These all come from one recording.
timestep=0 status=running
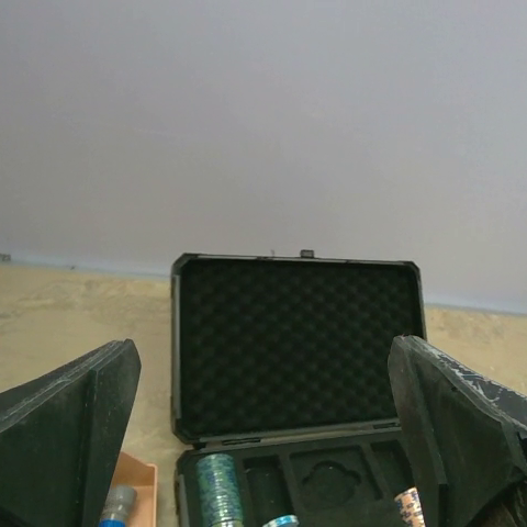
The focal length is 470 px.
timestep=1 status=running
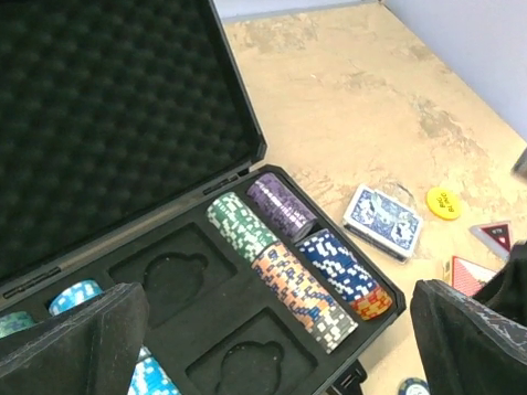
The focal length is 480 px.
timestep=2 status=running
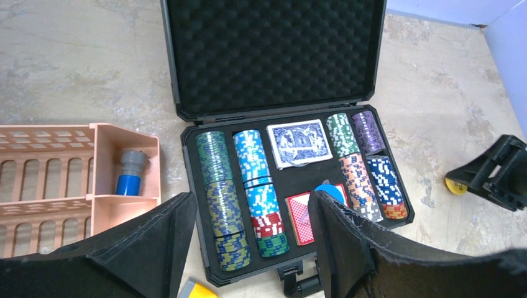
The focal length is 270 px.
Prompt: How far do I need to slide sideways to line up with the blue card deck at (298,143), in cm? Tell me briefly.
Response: 5.4 cm to the right, more or less.

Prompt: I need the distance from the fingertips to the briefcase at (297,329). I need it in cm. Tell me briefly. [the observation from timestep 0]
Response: About 44.4 cm from the briefcase at (297,329).

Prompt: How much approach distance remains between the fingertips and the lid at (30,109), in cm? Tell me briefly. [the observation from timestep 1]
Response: 23.7 cm.

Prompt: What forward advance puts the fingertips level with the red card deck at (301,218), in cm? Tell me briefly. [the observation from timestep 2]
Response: 9.5 cm ahead.

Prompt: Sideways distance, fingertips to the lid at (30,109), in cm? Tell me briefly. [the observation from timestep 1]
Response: Close to 21.4 cm to the left.

